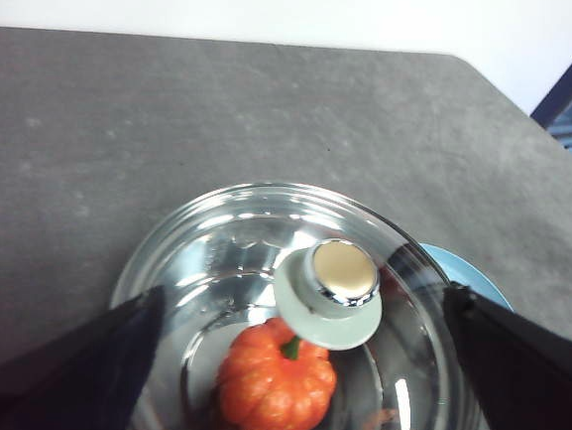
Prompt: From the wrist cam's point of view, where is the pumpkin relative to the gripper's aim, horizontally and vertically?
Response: left: 20 millimeters, down: 134 millimeters

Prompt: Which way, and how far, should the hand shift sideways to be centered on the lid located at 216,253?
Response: left: 70 millimeters

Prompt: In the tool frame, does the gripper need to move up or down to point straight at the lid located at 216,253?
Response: down

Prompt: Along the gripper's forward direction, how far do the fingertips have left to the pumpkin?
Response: approx. 121 millimeters

